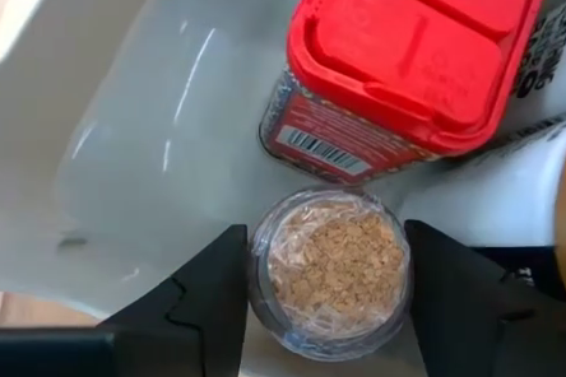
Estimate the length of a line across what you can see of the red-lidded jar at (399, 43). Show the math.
Real size ~ 4.3 cm
Opposite edges: (297, 9), (512, 82)
Apparent size = sqrt((512 - 297)**2 + (82 - 9)**2) = 227 px
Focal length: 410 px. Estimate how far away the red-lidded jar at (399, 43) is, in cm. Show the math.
Distance = focal length * real size / apparent size = 410 * 4.3 / 227 = 7.8 cm
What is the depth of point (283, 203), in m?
0.093
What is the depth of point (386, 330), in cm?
8.3
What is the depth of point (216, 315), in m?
0.071
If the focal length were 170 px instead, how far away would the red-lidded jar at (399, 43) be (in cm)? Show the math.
Distance = focal length * real size / apparent size = 170 * 4.3 / 227 = 3.2 cm
